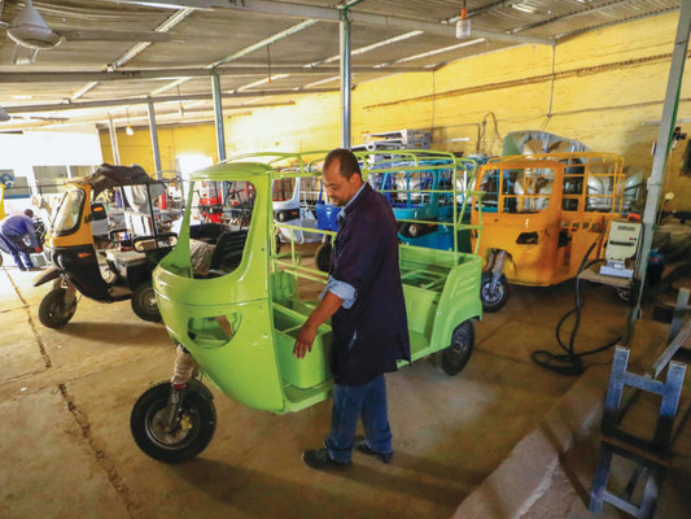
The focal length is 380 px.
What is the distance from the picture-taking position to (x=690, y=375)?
370cm

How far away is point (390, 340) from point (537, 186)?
734cm

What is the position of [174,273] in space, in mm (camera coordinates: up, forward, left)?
(-96, 2612, 1210)

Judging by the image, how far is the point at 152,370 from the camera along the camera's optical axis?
3883 millimetres

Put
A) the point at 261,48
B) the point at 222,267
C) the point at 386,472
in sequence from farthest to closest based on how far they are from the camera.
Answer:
1. the point at 261,48
2. the point at 222,267
3. the point at 386,472

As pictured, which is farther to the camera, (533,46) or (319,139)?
(319,139)

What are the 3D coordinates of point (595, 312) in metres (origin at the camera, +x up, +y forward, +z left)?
(-0.74, 5.62, -3.51)

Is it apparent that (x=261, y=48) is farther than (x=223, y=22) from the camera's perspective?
Yes

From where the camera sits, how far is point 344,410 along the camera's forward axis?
7.86 feet

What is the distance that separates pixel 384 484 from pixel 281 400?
0.87 meters

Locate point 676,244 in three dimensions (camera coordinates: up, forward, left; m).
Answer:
(0.26, 6.96, -5.67)

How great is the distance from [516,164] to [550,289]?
92.5 inches

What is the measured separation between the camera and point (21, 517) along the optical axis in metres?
2.23

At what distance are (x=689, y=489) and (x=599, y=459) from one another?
78 cm

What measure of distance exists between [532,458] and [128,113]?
669 inches

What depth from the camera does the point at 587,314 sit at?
553cm

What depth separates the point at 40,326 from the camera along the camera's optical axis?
5.04m

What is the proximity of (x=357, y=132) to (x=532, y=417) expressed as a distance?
1280 cm

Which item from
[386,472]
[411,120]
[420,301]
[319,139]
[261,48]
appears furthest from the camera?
[319,139]

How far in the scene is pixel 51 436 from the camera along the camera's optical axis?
2.92 m

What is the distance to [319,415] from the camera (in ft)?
10.4

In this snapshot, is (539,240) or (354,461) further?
(539,240)

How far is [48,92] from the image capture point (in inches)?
362
